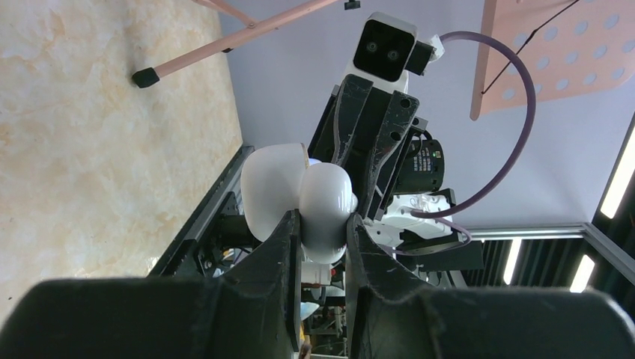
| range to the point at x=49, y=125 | 10.6 in. |
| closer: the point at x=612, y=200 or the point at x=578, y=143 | The point at x=578, y=143. |
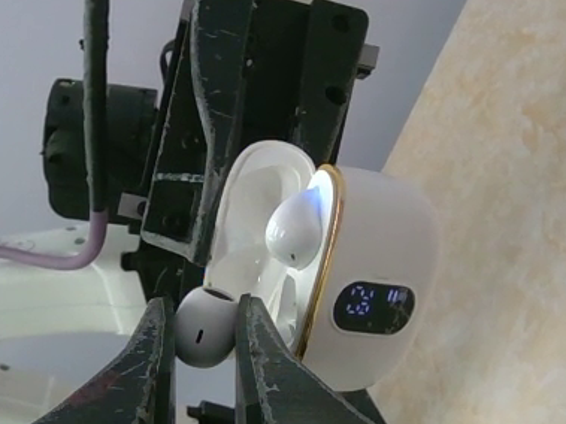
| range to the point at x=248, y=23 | 9.1 in. |
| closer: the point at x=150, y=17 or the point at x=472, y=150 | The point at x=472, y=150. |
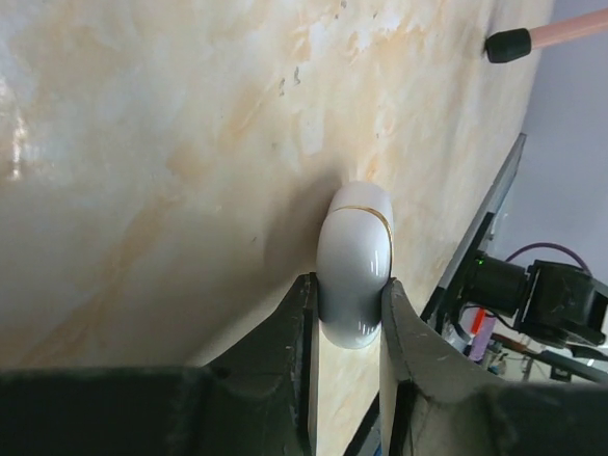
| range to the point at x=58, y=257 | 3.1 in. |
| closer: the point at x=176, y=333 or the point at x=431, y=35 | The point at x=176, y=333. |
